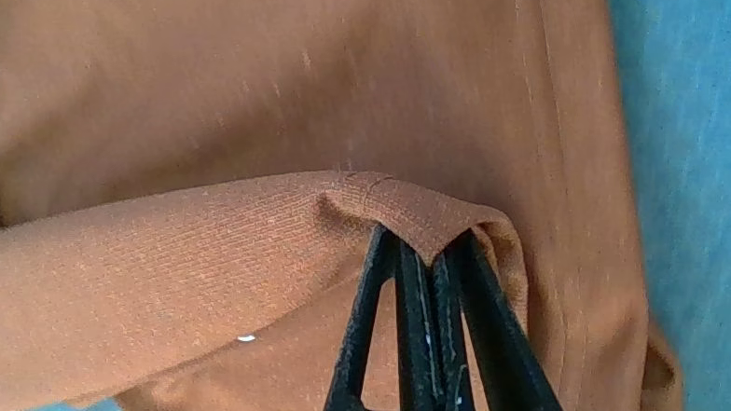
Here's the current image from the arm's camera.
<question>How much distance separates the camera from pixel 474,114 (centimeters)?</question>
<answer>15.0 cm</answer>
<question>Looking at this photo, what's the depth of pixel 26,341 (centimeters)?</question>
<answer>20.6 cm</answer>
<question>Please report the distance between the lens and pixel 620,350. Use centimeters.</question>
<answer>14.4 cm</answer>
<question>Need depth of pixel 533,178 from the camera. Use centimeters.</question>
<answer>14.6 cm</answer>
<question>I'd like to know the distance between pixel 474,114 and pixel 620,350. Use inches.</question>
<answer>2.7 in</answer>
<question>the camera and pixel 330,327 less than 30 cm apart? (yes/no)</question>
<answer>yes</answer>
